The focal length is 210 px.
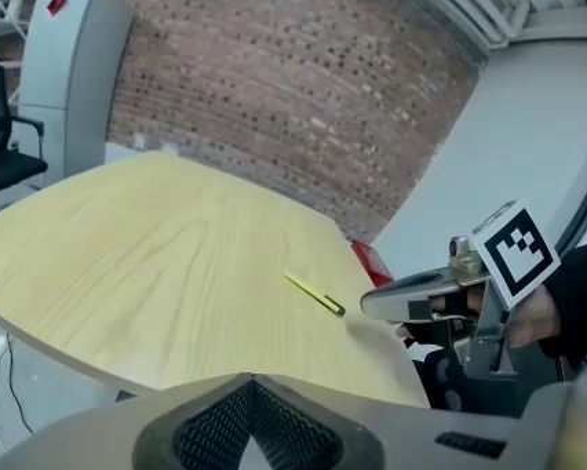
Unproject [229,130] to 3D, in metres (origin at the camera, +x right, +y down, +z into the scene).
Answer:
(-0.449, -0.804, 1.469)

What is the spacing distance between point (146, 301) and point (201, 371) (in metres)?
0.080

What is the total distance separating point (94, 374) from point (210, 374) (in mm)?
87

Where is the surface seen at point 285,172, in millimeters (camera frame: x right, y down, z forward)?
(-52, -494, 1663)

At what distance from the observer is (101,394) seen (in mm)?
378

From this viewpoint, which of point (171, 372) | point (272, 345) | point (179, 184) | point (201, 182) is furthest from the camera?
point (201, 182)

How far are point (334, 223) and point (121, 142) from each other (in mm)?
1856

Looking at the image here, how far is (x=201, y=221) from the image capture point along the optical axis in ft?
0.990

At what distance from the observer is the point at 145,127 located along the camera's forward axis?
4.413 feet

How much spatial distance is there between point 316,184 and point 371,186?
1.524 ft

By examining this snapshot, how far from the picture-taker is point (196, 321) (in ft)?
0.506

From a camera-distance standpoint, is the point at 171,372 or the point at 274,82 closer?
the point at 171,372

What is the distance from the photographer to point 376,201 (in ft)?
5.988

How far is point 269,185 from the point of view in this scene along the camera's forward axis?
169.8 cm

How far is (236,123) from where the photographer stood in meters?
1.454

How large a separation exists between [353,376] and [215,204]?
1.154 ft

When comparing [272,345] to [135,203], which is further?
[135,203]

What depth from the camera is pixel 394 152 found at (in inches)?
64.39

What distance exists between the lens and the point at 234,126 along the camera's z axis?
4.788ft

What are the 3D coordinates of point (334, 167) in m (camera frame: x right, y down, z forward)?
(0.326, -0.534, 1.671)

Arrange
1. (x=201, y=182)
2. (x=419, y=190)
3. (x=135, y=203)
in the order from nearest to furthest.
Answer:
1. (x=135, y=203)
2. (x=201, y=182)
3. (x=419, y=190)

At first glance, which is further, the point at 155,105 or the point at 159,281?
the point at 155,105

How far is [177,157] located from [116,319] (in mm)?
560
